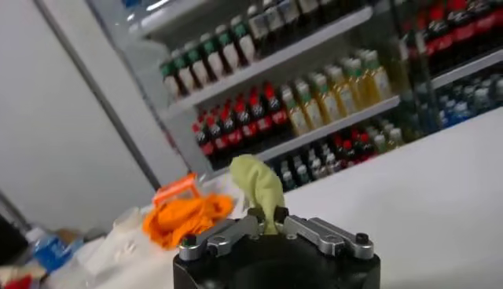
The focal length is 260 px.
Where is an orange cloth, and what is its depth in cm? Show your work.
Location: (186, 217)
Endpoints: (149, 235), (225, 194)
Size in pixels = sqrt((225 - 149)^2 + (235 - 194)^2) = 86 px
Physical size ≈ 23.1 cm
Depth = focal length * physical size / size in pixels = 260 * 23.1 / 86 = 69.8 cm
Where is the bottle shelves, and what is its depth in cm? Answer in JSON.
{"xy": [315, 94], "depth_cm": 112.0}
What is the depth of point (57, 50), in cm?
165.4
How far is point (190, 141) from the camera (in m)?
1.400
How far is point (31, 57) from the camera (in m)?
1.675
